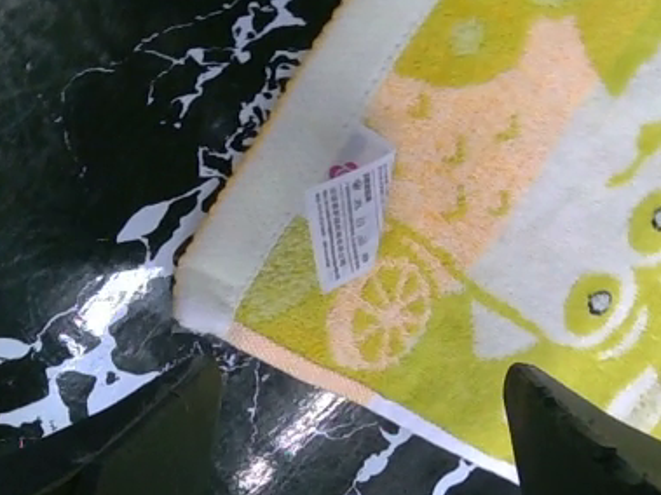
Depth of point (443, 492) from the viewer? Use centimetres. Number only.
24.6
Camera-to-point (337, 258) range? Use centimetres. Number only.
19.8
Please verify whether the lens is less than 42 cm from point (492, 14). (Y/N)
Y
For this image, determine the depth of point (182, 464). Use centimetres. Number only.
12.1
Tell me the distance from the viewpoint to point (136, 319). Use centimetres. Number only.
19.1
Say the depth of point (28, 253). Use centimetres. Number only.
17.7
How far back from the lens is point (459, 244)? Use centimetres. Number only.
20.9
